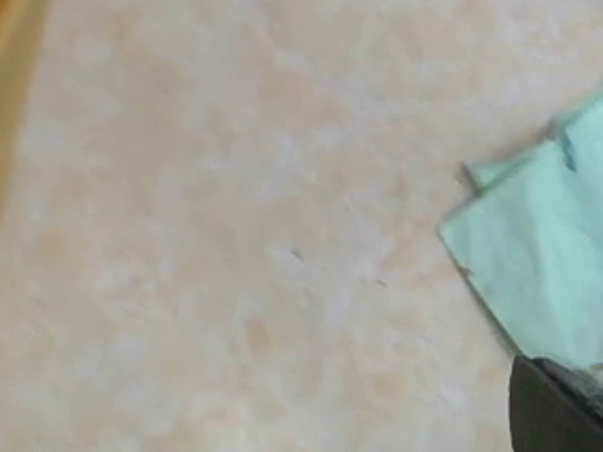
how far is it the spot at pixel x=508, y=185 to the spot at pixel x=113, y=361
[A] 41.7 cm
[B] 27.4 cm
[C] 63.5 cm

B

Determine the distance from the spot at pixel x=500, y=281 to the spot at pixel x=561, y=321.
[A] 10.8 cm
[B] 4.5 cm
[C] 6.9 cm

B

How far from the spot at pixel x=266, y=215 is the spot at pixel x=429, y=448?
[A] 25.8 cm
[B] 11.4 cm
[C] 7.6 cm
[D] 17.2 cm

D

